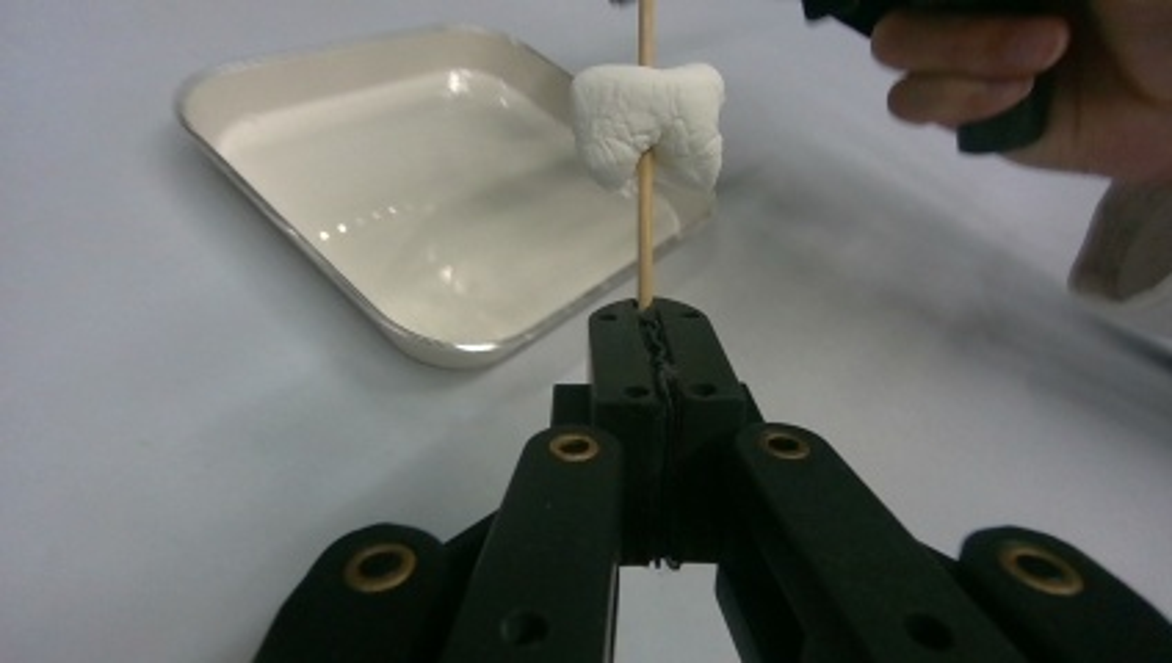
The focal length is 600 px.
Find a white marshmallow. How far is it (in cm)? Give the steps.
Position in the image: (645, 106)
Endpoints: (573, 127), (717, 127)
Apparent size = 717 − 573 = 144 px
True size ≈ 2.8 cm
Distance = focal length × true size ÷ apparent size = 600 × 2.8 ÷ 144 = 11.7 cm
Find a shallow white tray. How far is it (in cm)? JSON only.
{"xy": [393, 139], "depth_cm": 23.5}
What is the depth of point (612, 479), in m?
0.067
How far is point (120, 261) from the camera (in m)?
0.170
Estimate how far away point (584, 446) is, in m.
0.073
